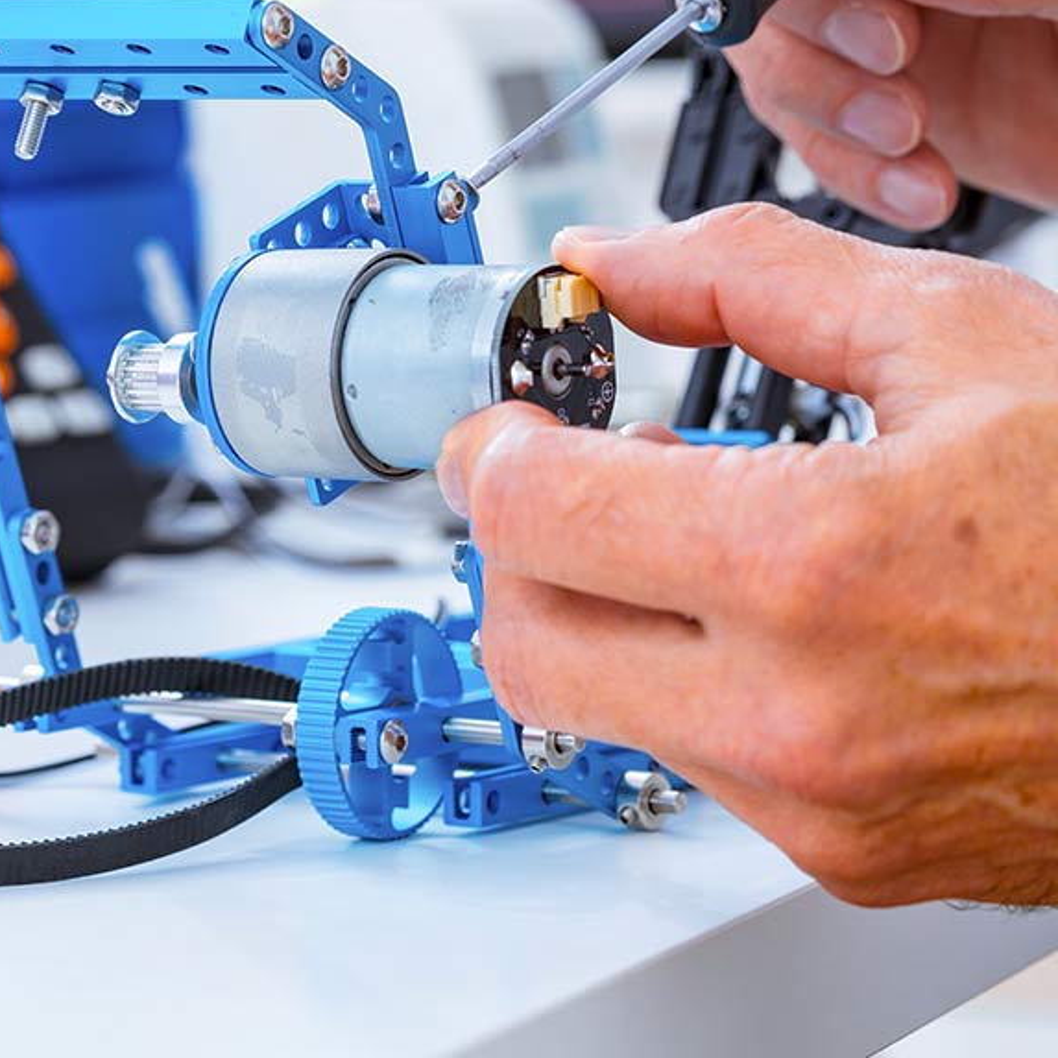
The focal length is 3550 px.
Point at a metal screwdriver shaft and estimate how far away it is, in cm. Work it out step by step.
Pixel: (589, 91)
Opposite edges: (469, 183), (704, 0)
Apparent span = √((704 − 469)² + (183 − 0)²) = 298 px
Physical span ≈ 6.9 cm
Distance from the camera = focal length × physical span / apparent span = 3550 × 6.9 / 298 = 82.2 cm
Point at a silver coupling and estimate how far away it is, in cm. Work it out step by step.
Pixel: (154, 377)
Opposite edges: (119, 340), (194, 420)
Apparent span = √((194 − 119)² + (420 − 340)²) = 110 px
Physical span ≈ 2.3 cm
Distance from the camera = focal length × physical span / apparent span = 3550 × 2.3 / 110 = 74.2 cm
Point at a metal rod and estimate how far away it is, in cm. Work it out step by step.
Pixel: (279, 713)
Opposite edges: (120, 702), (501, 735)
Apparent span = √((501 − 120)² + (735 − 702)²) = 382 px
Physical span ≈ 8.8 cm
Distance from the camera = focal length × physical span / apparent span = 3550 × 8.8 / 382 = 81.8 cm
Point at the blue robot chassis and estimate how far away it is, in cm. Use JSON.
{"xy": [115, 54], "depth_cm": 72.6}
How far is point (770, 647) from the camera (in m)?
0.659
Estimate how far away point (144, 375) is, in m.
0.733
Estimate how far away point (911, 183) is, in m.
1.012
